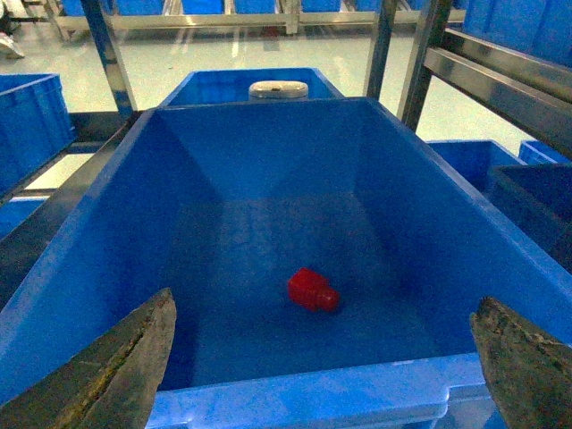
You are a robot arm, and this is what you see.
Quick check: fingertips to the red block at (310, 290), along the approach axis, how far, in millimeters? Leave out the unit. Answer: 240
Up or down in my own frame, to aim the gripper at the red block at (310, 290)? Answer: down
